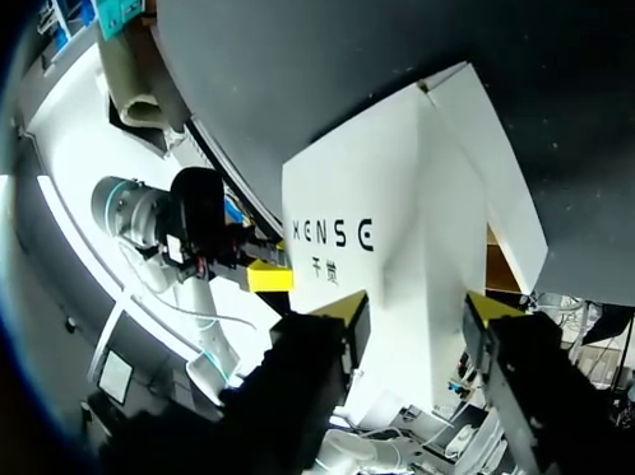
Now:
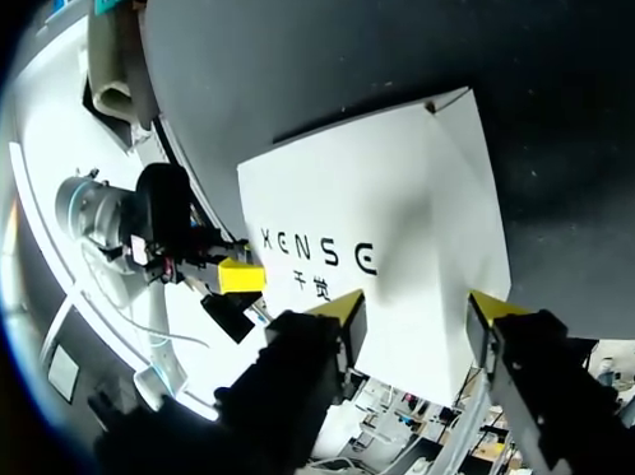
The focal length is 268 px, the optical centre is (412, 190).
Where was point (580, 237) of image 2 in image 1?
[605, 205]
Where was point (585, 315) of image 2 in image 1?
[617, 283]
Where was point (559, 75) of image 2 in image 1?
[565, 45]
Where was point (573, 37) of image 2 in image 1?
[574, 5]
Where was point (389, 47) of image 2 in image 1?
[397, 34]
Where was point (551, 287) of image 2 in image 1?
[581, 254]
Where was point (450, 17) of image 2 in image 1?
out of view
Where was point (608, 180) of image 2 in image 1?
[628, 148]
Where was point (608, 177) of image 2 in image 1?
[627, 145]
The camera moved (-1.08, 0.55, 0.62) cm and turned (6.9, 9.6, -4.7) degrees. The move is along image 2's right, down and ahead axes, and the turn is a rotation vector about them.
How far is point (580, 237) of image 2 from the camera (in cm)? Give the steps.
Match in image 1: (605, 205)
Lens distortion: too large to triangulate
Depth by eye ~ 12.9 cm
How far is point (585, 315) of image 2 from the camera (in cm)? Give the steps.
Match in image 1: (617, 283)
Lens distortion: too large to triangulate
Depth by eye ~ 15.8 cm
